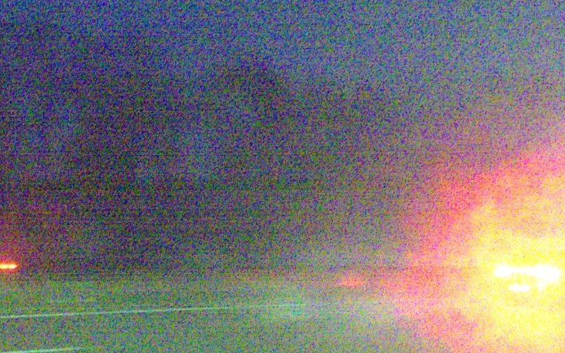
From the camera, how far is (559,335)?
473 inches

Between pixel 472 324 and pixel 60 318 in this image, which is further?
pixel 472 324

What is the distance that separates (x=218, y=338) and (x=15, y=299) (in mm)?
5545

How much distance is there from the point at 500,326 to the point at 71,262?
27.6 feet

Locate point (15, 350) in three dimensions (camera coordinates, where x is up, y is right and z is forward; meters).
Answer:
(-2.12, -3.39, 8.21)

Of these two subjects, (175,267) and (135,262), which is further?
(135,262)

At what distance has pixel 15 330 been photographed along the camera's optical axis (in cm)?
981

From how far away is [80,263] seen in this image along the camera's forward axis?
14.3m

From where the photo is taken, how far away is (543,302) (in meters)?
17.8

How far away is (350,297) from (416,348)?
8242 millimetres

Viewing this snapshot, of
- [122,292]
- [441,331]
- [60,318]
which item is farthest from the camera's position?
[122,292]

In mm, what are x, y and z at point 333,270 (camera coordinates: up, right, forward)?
(-2487, 1324, 19288)

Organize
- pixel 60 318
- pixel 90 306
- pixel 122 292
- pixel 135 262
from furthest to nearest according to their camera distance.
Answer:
pixel 135 262 > pixel 122 292 > pixel 90 306 > pixel 60 318

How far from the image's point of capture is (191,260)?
19542 mm

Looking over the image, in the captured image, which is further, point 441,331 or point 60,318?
point 441,331

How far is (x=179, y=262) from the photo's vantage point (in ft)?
53.0

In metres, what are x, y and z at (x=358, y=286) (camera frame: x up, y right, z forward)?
(-2.98, 2.05, 19.83)

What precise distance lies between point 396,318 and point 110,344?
652 cm

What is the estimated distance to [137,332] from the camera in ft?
33.7

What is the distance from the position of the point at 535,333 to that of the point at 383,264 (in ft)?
27.2

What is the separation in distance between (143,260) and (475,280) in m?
8.44

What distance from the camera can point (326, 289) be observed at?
18479 mm

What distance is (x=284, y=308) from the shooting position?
14.1 metres
